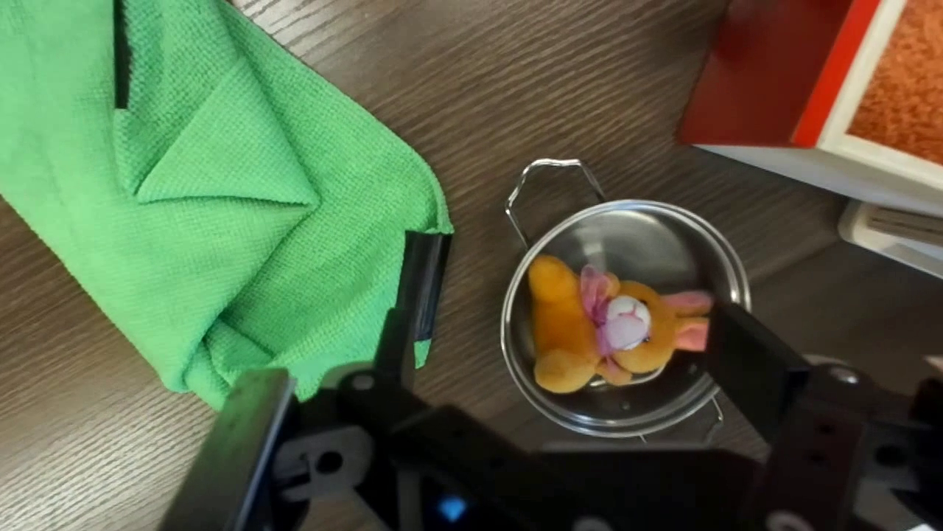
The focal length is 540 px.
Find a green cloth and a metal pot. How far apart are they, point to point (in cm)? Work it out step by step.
Green cloth: at (221, 201), depth ≈ 20.8 cm
Metal pot: at (643, 240), depth ≈ 21.6 cm
Difference across the image ≈ 16.6 cm
Depth difference = 21.6 - 20.8 = 0.8 cm
Straight-line distance = √(difference across the image² + depth difference²) = √(16.6² + 0.8²) = 16.6 cm
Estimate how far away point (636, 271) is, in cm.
21.9
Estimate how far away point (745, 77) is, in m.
0.166
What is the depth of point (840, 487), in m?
0.076
